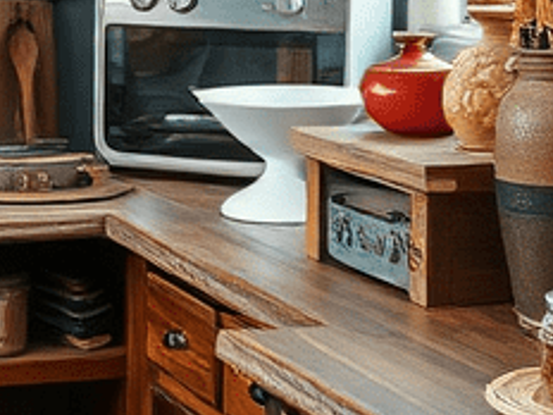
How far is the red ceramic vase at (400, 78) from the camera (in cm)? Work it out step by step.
Endpoints: (407, 31), (407, 134)
Real size ≈ 12.6 cm
Size in pixels = 134 - 31 = 103 px
Focal length ≈ 2090 px
Distance from the camera = focal length · real size / size in pixels = 2090 · 12.6 / 103 = 255.7 cm
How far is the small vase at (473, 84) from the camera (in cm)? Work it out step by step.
Endpoints: (508, 0), (467, 147)
Real size ≈ 17.7 cm
Size in pixels = √((508 - 467)² + (147 - 0)²) = 153 px
Distance from the camera = focal length · real size / size in pixels = 2090 · 17.7 / 153 = 241.8 cm
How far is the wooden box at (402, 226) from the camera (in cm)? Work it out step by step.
Endpoints: (305, 215), (498, 215)
Real size ≈ 22.1 cm
Size in pixels = 498 - 305 = 193 px
Distance from the camera = focal length · real size / size in pixels = 2090 · 22.1 / 193 = 239.3 cm
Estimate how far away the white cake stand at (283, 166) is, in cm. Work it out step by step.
Endpoints: (194, 94), (360, 94)
Real size ≈ 24.1 cm
Size in pixels = 360 - 194 = 166 px
Distance from the camera = focal length · real size / size in pixels = 2090 · 24.1 / 166 = 303.4 cm
